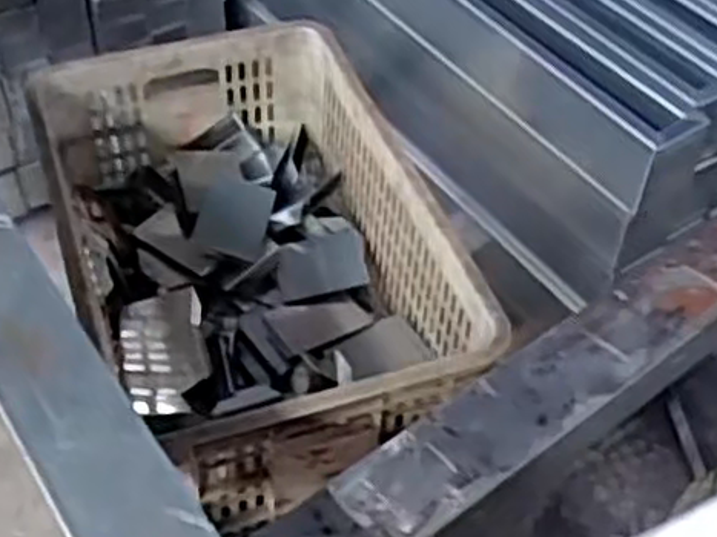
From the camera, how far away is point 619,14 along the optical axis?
1.141m

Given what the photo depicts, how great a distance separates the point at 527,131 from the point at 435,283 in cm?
30.7

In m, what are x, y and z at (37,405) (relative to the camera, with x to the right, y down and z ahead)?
(-0.222, 0.095, 0.682)

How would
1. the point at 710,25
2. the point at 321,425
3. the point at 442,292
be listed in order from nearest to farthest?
the point at 321,425 < the point at 442,292 < the point at 710,25

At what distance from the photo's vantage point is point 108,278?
3.643 ft

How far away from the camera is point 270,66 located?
1181 mm

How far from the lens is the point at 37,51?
151.4 centimetres

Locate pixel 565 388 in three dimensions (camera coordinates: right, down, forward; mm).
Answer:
(170, 99, 827)

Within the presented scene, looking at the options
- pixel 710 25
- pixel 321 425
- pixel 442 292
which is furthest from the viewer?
pixel 710 25

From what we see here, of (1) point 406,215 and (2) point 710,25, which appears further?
(2) point 710,25

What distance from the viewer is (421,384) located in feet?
2.759

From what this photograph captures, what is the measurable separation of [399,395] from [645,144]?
0.385m

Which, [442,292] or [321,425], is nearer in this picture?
[321,425]

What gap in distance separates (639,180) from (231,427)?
519mm

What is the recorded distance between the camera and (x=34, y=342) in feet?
2.329

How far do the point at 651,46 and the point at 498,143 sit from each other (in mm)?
230

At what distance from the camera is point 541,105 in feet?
3.751

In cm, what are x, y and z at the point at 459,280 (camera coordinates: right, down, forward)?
(9.4, 1.0, 93.2)

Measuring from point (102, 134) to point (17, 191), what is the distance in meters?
0.597

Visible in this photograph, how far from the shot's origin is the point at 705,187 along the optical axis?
1.196 m

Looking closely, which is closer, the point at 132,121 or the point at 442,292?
the point at 442,292

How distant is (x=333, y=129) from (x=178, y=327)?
0.309m

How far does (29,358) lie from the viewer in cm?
70.2
